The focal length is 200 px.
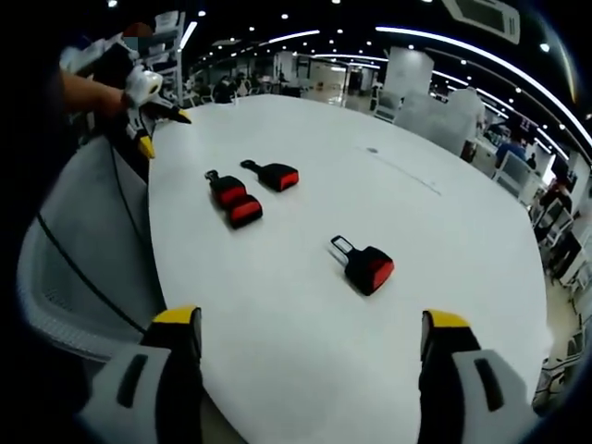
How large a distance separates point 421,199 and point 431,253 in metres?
0.17

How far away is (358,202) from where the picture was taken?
0.35 metres

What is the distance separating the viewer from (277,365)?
6.01 inches

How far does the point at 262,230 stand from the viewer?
28.1cm

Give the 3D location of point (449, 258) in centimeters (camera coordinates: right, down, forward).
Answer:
(24.8, 5.4, 26.0)

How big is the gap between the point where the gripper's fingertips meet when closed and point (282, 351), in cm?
7.6

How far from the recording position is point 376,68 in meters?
3.56

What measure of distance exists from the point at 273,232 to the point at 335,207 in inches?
4.65

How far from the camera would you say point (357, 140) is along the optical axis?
2.038ft

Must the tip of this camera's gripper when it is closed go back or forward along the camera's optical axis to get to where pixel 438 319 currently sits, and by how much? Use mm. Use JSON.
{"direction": "back", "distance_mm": 46}

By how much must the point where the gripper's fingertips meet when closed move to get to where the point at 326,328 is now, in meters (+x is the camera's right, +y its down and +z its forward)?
(0.022, 0.045, 0.059)

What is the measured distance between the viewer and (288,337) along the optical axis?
0.18 meters

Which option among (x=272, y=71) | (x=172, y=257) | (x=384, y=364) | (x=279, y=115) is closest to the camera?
(x=384, y=364)

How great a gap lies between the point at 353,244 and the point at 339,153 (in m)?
0.34

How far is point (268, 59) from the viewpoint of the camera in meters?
3.84

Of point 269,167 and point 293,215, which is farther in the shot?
point 269,167

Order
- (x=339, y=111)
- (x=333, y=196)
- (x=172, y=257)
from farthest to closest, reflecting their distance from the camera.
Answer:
(x=339, y=111)
(x=333, y=196)
(x=172, y=257)

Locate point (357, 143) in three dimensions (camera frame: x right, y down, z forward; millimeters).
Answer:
(184, -276, 593)

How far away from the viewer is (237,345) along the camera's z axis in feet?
0.54

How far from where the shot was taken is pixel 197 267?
225mm

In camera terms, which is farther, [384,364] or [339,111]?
[339,111]

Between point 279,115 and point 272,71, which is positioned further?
point 272,71

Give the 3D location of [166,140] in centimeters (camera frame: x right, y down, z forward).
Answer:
(-56.4, -36.1, 61.3)

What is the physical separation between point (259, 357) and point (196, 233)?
0.655 ft

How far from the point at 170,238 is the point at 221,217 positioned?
91 millimetres

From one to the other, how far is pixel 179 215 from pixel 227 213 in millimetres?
91

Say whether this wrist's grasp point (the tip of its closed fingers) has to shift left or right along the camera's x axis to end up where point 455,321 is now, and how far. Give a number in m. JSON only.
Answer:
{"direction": "right", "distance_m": 0.079}
